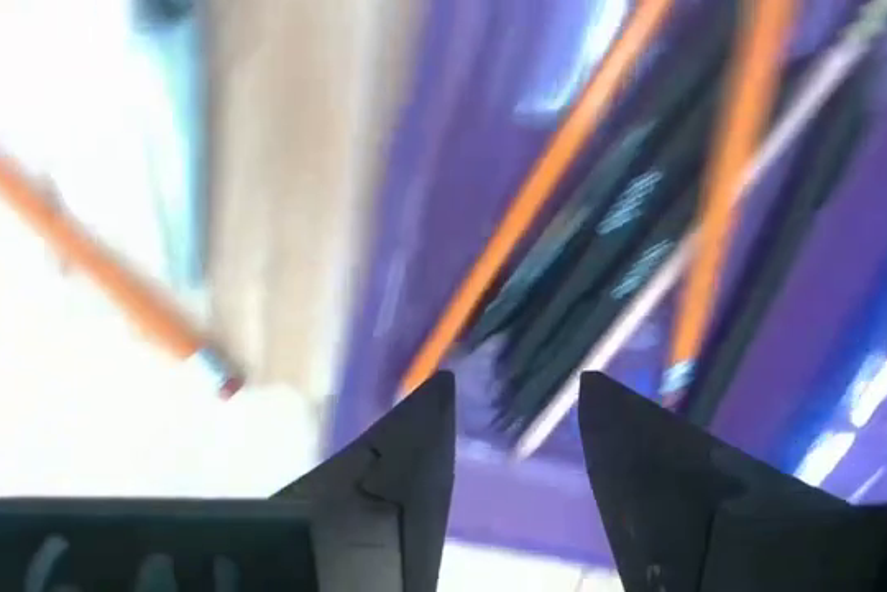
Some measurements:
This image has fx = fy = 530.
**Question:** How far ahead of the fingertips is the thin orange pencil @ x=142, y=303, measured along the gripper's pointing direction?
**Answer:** 64 mm in the pointing direction.

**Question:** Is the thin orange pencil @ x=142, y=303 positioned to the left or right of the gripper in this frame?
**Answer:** I'm going with left.

